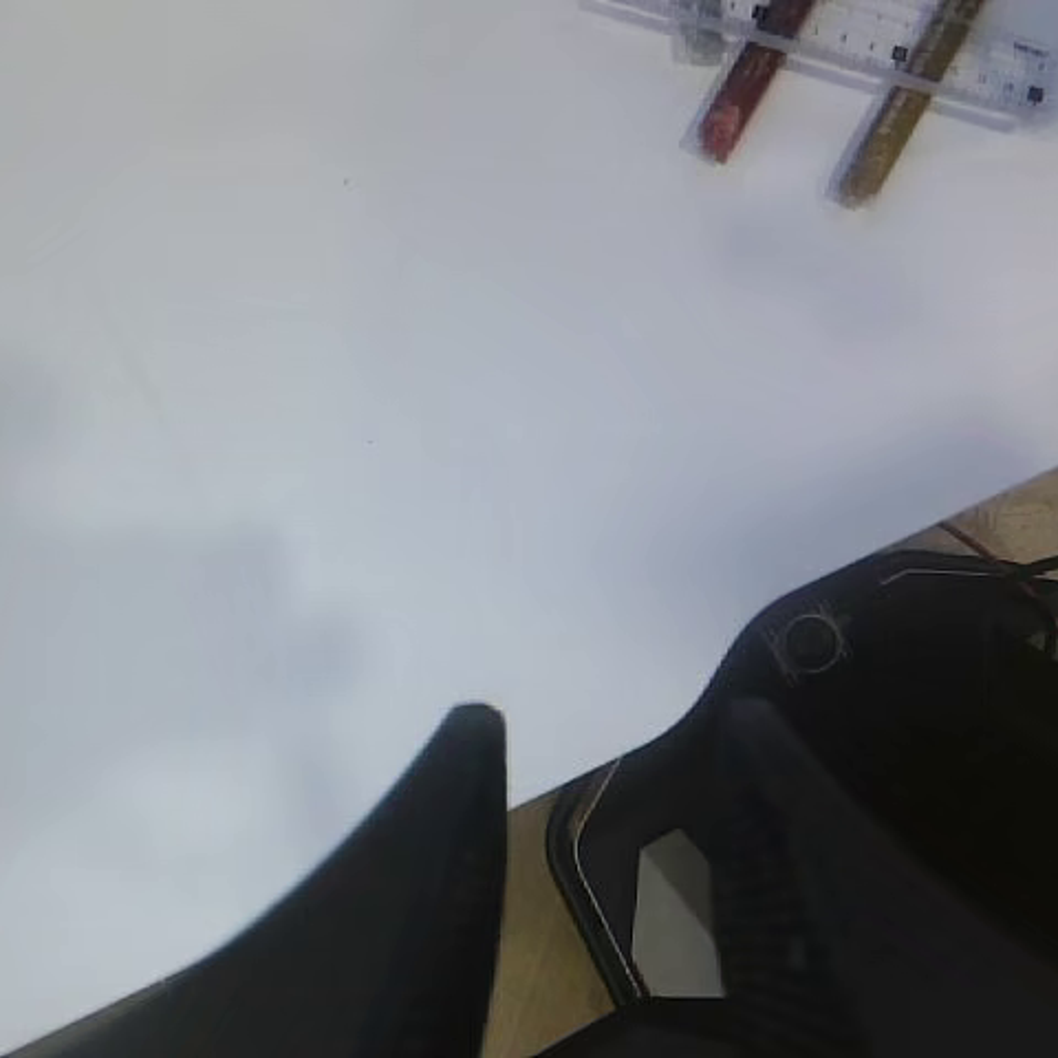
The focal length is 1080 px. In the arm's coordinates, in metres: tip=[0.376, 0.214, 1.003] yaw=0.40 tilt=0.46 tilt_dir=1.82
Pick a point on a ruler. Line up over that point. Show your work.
Ruler: pixel (999, 71)
Where the gripper would land: (545, 652)
Error right in the image ≈ 0.156 m
Error up in the image ≈ 0.204 m
Image right, in the arm's axes = (cos(yaw), sin(yaw)) = (cos(0.40), sin(0.40)) = (0.921, 0.389)
Image up, in the arm's axes = (-sin(yaw), cos(yaw)) = (-0.389, 0.921)
Move = error right * image right + error up * image up = 0.156 * (0.921, 0.389) + 0.204 * (-0.389, 0.921) = (0.064, 0.249) m
Target = tip + move = (0.376, 0.214) + (0.064, 0.249) = (0.440, 0.463) m
Length of the move = sqrt(0.064^2 + 0.249^2) = 0.257 m
Lined up to begin with (within 0.02 m)? 0.257 >= 0.02, so no
